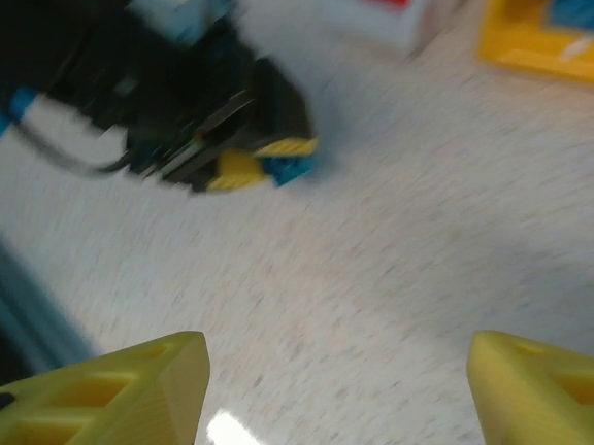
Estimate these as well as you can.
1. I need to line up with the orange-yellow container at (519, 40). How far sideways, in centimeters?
13cm right or so.
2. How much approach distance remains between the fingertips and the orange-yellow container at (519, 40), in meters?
Around 0.23m to go.
